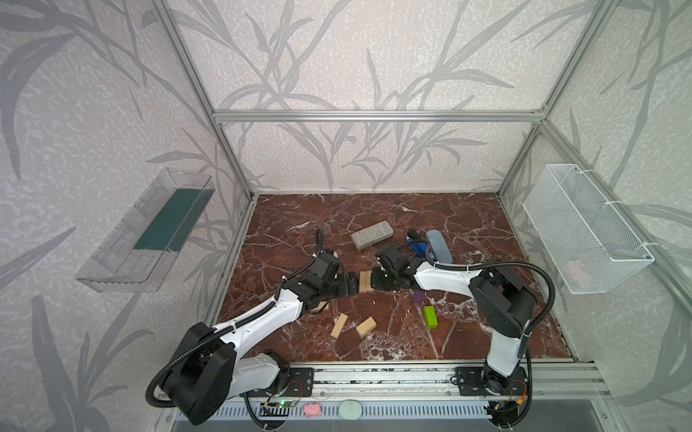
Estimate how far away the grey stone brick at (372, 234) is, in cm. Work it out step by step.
Real span ≈ 17.1 cm
Endpoints: (353, 243), (391, 226)
Apparent span = √((391 - 353)² + (243 - 226)²) = 42 px
Focal length ≈ 270 px
Depth = focal length · real span / apparent span = 270 · 17.1 / 42 = 109.9 cm
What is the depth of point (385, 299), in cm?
91.3
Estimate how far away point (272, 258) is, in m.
1.024
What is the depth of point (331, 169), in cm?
118.2
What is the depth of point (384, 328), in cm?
85.2
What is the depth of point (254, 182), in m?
1.232
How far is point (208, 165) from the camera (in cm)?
98.3
